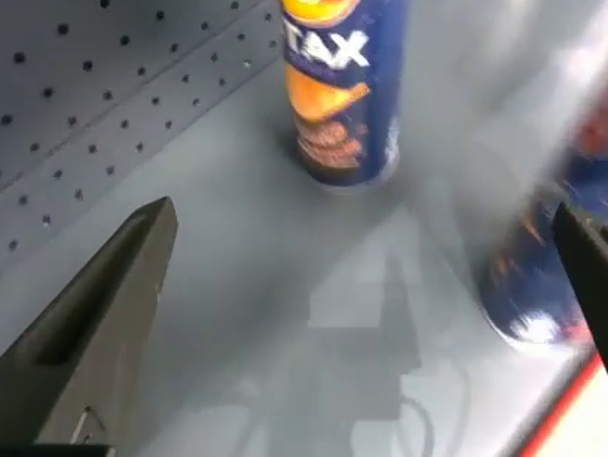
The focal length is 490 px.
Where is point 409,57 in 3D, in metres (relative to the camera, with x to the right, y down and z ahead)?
(0.080, -0.128, 0.366)

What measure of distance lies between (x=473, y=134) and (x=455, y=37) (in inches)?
3.69

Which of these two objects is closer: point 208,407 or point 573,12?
point 208,407

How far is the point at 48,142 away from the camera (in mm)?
287

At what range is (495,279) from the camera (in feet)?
0.820

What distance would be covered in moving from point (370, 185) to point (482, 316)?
108mm

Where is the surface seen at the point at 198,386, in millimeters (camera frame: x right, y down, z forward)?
(-59, 89, 278)

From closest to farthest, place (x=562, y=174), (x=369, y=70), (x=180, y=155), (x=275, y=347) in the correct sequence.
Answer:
(x=562, y=174), (x=369, y=70), (x=275, y=347), (x=180, y=155)

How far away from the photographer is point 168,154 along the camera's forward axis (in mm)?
357

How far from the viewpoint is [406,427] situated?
0.828ft

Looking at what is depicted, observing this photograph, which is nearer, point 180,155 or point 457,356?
point 457,356

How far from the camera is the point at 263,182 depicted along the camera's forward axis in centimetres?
33.5

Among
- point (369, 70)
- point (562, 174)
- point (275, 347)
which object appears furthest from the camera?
point (275, 347)

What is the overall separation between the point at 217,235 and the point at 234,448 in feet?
0.424

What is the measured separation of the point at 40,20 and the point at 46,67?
25mm

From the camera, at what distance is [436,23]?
1.248ft

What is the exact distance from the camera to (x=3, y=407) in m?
0.071

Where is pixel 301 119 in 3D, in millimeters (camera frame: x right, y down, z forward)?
(-1, -60, 271)

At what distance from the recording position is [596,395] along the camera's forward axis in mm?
247

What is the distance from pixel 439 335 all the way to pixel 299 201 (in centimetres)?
12.3

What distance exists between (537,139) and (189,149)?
0.240 m

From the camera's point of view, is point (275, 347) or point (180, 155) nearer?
point (275, 347)

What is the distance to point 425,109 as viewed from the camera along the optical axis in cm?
34.1
